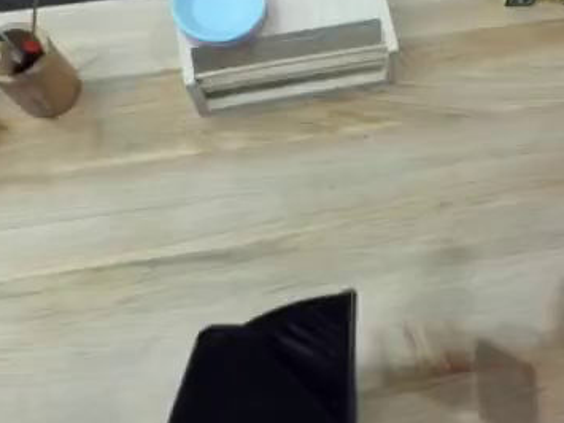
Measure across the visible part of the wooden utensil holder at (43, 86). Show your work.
True size ≈ 5.7 cm
Edge pixels: (10, 96), (61, 53)
Apparent size = √((61 − 10)² + (96 − 53)²) = 67 px
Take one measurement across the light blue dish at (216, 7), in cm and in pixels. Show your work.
True size ≈ 8.0 cm
Edge pixels: (172, 5), (266, 5)
Apparent size = 266 − 172 = 94 px
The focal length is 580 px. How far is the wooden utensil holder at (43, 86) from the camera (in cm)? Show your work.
Depth = focal length × true size ÷ apparent size = 580 × 5.7 ÷ 67 = 49.3 cm
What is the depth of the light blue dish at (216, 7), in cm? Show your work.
Depth = focal length × true size ÷ apparent size = 580 × 8.0 ÷ 94 = 49.4 cm
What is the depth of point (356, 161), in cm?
52.5
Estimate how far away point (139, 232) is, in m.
0.503
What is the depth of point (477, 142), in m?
0.532
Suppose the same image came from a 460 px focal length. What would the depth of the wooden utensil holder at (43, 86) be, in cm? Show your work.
Depth = focal length × true size ÷ apparent size = 460 × 5.7 ÷ 67 = 39.1 cm
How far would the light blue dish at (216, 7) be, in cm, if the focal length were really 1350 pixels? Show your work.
Depth = focal length × true size ÷ apparent size = 1350 × 8.0 ÷ 94 = 114.9 cm
